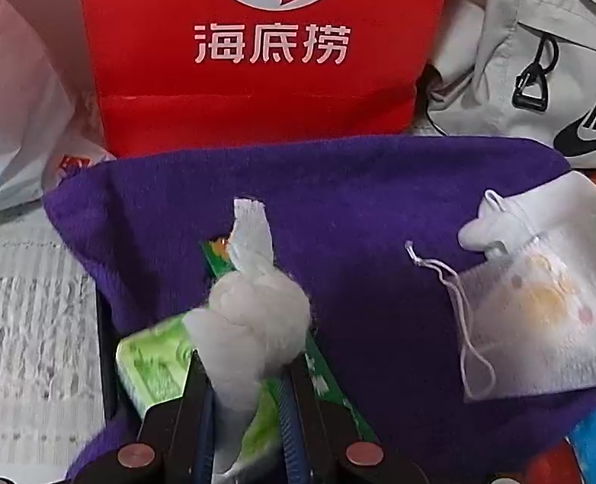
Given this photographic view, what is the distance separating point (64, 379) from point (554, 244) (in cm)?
27.2

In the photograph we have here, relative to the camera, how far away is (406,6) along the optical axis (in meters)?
0.265

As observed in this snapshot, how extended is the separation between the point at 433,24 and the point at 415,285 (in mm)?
172

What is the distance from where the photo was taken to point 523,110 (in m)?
0.337

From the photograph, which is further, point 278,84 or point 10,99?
point 278,84

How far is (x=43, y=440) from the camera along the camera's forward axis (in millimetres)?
183

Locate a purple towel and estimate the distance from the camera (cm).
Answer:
[376,190], 31.7 cm

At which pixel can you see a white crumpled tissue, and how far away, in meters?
[251,312], 0.108 meters

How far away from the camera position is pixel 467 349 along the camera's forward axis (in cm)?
23.8

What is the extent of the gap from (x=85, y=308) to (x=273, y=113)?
17.4 centimetres

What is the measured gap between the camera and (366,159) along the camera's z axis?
0.307 metres

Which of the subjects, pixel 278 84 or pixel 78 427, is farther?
pixel 278 84

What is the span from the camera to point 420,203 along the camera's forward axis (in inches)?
12.64

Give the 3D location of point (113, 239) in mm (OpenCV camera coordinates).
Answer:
(-96, -1, 233)

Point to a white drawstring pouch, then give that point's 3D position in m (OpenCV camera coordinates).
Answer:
(552,296), at (0.143, 0.030, 0.233)

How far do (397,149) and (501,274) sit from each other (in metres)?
0.112

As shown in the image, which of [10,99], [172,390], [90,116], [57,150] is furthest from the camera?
[90,116]

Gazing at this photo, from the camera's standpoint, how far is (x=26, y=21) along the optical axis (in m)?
0.228

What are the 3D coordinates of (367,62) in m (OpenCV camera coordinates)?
(0.048, -0.118, 0.291)

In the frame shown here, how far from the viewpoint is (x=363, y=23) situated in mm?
268
